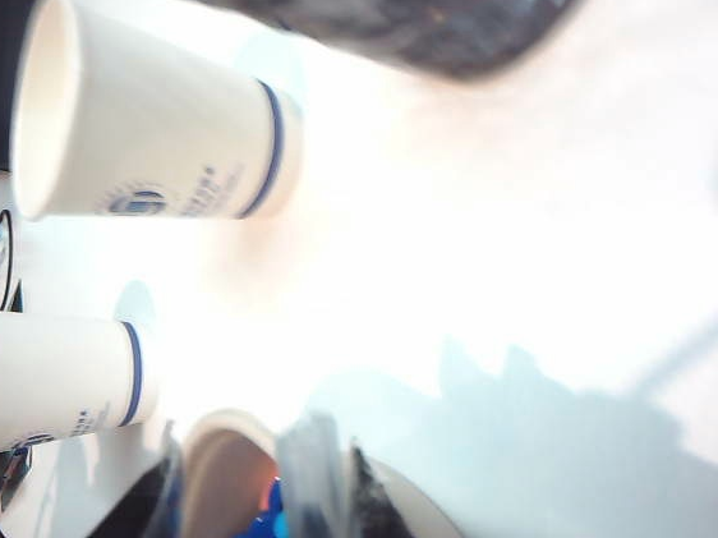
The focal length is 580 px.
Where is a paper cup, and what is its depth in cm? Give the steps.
Location: (37, 378)
Opposite edges: (54, 316), (54, 438)
Size in pixels = 438 - 316 = 122 px
Physical size ≈ 5.8 cm
Distance = focal length · physical size / size in pixels = 580 · 5.8 / 122 = 27.6 cm
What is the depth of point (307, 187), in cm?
21.6
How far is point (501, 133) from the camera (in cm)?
15.0
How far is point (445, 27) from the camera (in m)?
0.129
